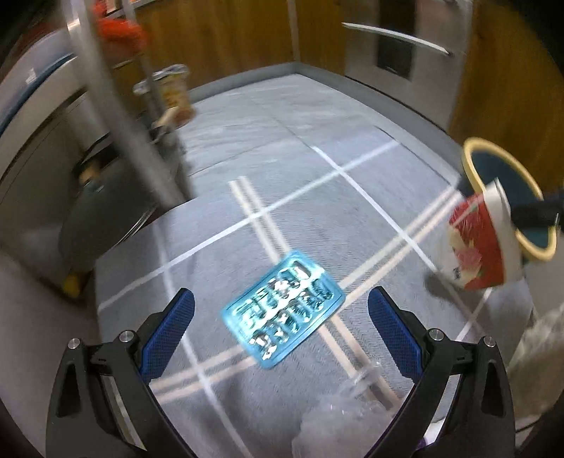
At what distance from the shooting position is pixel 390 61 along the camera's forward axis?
0.57 metres

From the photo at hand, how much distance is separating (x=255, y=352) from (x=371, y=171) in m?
0.26

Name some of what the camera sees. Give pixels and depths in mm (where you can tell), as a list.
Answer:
- blue blister pack (283,308): 182 mm
- red-and-white paper cup (475,242)
- grey checked cloth (219,197): 268 mm
- yellow-rimmed dark bin (494,148)

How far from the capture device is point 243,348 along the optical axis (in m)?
0.17

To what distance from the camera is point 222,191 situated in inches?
10.75

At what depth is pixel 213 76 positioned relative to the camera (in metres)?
1.00

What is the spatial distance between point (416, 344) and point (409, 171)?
27.4cm

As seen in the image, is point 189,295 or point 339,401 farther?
point 339,401

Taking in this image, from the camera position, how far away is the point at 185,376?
0.15 m

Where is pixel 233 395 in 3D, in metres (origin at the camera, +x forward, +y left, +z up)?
(0.144, 0.039, -0.140)

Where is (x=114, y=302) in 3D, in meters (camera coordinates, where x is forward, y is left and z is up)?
(0.198, 0.201, -0.087)

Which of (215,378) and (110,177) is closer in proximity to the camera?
(215,378)

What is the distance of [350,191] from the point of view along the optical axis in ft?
0.83

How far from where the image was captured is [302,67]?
111.6 cm

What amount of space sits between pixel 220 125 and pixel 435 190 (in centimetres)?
87.4

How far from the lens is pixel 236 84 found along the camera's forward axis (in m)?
1.10

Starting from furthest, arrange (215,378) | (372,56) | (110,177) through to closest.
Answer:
1. (372,56)
2. (110,177)
3. (215,378)

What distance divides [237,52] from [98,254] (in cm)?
128.2
